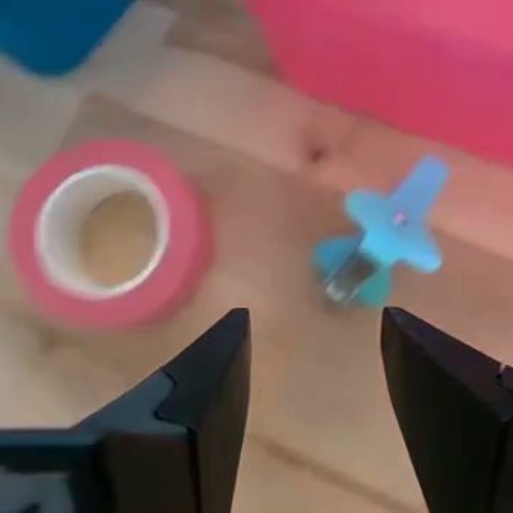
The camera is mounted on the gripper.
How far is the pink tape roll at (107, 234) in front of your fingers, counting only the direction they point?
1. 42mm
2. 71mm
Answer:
2
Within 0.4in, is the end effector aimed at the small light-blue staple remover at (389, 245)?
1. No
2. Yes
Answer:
1
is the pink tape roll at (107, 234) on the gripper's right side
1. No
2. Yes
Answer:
1
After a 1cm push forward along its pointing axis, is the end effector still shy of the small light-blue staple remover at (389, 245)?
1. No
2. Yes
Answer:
2
